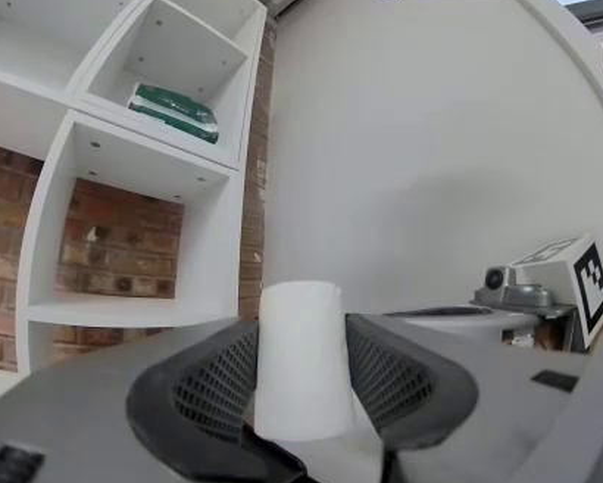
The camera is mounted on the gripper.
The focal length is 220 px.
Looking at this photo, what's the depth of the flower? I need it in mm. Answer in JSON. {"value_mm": null}
